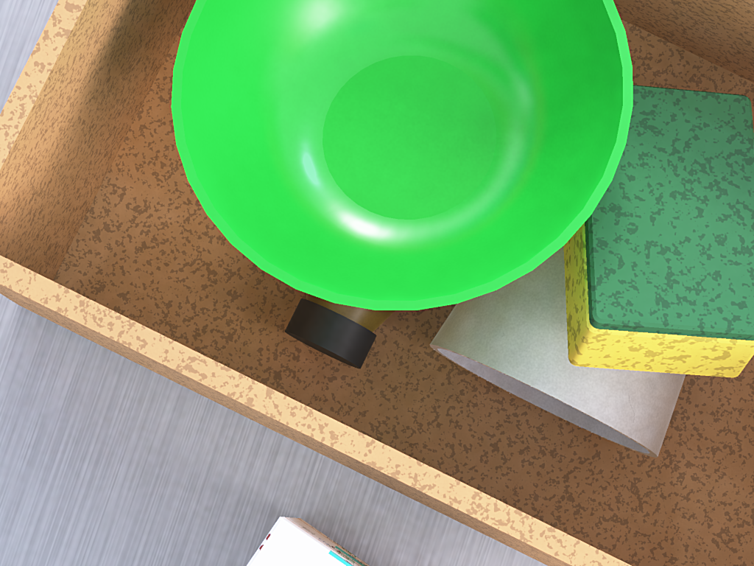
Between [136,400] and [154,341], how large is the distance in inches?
6.76

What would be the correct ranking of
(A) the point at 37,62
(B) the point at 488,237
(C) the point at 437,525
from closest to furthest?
(A) the point at 37,62 < (B) the point at 488,237 < (C) the point at 437,525

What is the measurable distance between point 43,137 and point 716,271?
0.694 feet

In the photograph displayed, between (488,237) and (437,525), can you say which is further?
(437,525)

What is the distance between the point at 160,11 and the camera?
786mm

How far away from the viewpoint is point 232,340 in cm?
82.7

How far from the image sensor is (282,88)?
73.7 cm

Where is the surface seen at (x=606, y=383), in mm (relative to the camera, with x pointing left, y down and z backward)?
(-75, 33, -743)

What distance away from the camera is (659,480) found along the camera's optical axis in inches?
32.37

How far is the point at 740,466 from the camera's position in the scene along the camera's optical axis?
2.700ft

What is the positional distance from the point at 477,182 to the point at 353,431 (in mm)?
111

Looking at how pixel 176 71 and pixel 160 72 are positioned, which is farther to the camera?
pixel 160 72

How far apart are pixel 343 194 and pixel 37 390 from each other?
0.534ft

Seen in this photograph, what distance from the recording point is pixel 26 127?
0.672 meters

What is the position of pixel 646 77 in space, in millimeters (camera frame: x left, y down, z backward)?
(-99, -76, -838)

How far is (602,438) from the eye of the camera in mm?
824

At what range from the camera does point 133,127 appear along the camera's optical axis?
2.739ft

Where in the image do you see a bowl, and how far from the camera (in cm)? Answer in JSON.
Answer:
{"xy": [400, 137], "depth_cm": 73.5}
